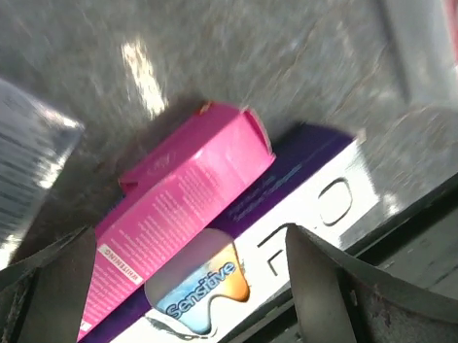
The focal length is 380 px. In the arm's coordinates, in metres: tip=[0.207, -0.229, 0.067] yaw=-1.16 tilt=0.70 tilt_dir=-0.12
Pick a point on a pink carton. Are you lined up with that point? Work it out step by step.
Pink carton: at (179, 188)
Where the gripper would land if lowered vertically: (171, 217)
Gap right in the picture ≈ 0.004 m
Gap up in the picture ≈ 0.012 m
Picture right, in the arm's axes = (cos(yaw), sin(yaw)) = (cos(-1.16), sin(-1.16)) = (0.399, -0.917)
Picture up, in the arm's axes = (-sin(yaw), cos(yaw)) = (0.917, 0.399)
Move = gap right × picture right + gap up × picture up = 0.004 × (0.399, -0.917) + 0.012 × (0.917, 0.399) = (0.013, 0.001) m
New position = tip + move = (0.207, -0.229) + (0.013, 0.001) = (0.220, -0.228) m
Distance to move = √(0.013² + 0.001²) = 0.013 m
Lined up (within 0.02 m)? 0.013 < 0.02, so yes
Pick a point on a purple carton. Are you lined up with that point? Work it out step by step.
Purple carton: at (230, 269)
Where the gripper would land if lowered vertically: (171, 217)
Gap right in the picture ≈ 0.030 m
Gap up in the picture ≈ -0.032 m
Picture right, in the arm's axes = (cos(yaw), sin(yaw)) = (cos(-1.16), sin(-1.16)) = (0.399, -0.917)
Picture up, in the arm's axes = (-sin(yaw), cos(yaw)) = (0.917, 0.399)
Move = gap right × picture right + gap up × picture up = 0.030 × (0.399, -0.917) + (-0.032) × (0.917, 0.399) = (-0.017, -0.040) m
New position = tip + move = (0.207, -0.229) + (-0.017, -0.040) = (0.190, -0.269) m
Distance to move = √((-0.017)² + (-0.040)²) = 0.043 m
Lined up (within 0.02 m)? 0.043 ≥ 0.02, so no
